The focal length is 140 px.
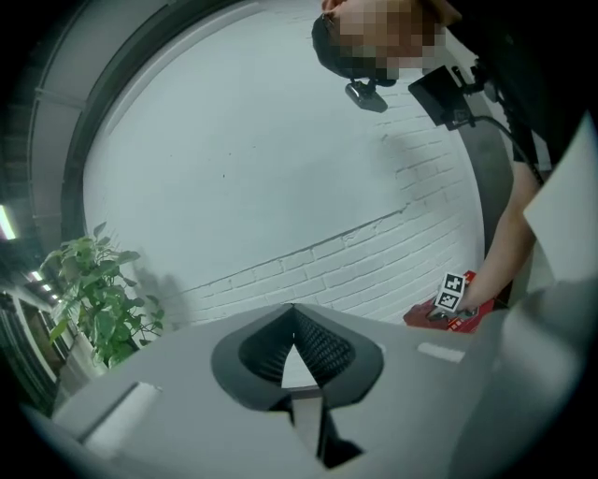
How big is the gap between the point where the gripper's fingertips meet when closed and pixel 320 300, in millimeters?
462

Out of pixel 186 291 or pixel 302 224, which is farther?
pixel 186 291

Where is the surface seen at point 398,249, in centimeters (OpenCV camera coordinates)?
(37.0, 3.7, 46.3)

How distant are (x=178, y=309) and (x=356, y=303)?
0.968 meters

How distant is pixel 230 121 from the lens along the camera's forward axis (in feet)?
1.467

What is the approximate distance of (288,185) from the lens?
0.470m

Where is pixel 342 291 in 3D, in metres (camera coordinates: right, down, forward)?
(0.165, 0.200, 0.509)

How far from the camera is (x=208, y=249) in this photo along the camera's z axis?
0.545 meters

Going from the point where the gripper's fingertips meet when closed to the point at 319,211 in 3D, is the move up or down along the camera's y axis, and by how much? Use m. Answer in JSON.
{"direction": "up", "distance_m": 0.148}

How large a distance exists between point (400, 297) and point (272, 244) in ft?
1.823

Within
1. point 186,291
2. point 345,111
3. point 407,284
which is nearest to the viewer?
point 345,111

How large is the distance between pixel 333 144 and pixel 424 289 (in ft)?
2.241

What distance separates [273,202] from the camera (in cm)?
48.5

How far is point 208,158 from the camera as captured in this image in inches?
18.88

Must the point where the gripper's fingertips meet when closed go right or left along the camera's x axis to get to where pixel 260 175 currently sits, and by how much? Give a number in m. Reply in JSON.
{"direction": "left", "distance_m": 0.149}

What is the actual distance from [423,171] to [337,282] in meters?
0.551

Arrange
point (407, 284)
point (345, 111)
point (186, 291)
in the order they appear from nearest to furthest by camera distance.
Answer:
point (345, 111)
point (407, 284)
point (186, 291)

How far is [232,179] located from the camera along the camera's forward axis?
0.484 metres

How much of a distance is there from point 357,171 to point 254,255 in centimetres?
48.5

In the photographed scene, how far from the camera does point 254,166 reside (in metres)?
0.470

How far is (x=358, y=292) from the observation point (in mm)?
501

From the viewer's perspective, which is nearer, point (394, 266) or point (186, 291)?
point (394, 266)

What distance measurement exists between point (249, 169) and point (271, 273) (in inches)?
15.77

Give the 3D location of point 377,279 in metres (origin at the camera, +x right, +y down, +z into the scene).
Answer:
(0.296, 0.152, 0.486)

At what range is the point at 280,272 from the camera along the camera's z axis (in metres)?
0.527

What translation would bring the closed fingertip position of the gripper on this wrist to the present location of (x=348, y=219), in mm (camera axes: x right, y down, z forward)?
(164, -122, 359)

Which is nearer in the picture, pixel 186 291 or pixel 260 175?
pixel 260 175
